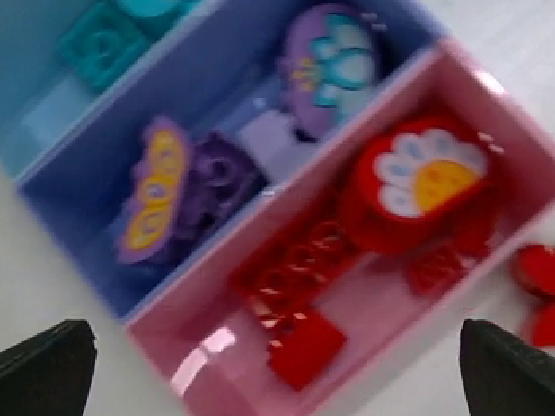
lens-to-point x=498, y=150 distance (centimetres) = 25.7
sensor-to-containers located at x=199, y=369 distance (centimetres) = 27.4
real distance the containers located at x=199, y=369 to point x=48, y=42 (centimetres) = 17.7
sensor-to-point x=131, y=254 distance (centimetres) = 25.6
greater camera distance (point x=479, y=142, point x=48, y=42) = point x=48, y=42
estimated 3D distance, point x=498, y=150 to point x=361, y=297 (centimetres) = 9.0
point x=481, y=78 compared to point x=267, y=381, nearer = point x=481, y=78
